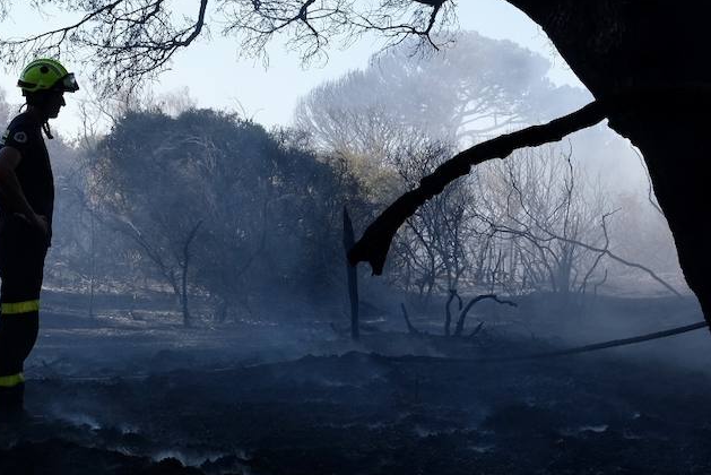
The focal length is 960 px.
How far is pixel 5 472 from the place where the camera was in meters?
2.89

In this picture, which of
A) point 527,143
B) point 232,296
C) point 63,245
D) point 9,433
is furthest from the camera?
point 63,245

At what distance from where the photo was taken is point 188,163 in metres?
10.7

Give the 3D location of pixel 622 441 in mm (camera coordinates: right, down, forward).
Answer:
(933, 717, 3671)

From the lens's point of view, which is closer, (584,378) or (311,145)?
(584,378)

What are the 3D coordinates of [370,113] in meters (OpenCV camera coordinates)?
(0.53, -4.71, 36.62)

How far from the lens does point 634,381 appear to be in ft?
17.4

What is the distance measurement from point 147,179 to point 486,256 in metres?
4.30

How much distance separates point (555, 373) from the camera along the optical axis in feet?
17.3

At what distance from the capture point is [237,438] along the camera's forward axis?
3523 millimetres

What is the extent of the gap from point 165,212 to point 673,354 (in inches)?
217

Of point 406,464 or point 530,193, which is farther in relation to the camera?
point 530,193

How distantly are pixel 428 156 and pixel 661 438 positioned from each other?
813 centimetres

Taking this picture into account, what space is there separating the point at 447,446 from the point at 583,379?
185 cm

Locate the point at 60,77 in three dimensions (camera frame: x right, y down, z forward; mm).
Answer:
(-1247, -674, 3919)

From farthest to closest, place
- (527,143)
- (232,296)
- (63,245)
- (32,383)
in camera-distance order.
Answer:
(63,245)
(232,296)
(32,383)
(527,143)

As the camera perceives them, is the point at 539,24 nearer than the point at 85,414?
Yes

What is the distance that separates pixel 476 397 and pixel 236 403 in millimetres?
1085

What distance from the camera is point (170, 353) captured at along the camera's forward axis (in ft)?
19.8

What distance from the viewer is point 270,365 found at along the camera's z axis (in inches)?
192

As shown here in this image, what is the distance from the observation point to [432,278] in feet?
34.5

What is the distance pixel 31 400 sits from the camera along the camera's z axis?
13.3 ft

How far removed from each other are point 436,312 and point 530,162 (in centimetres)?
362
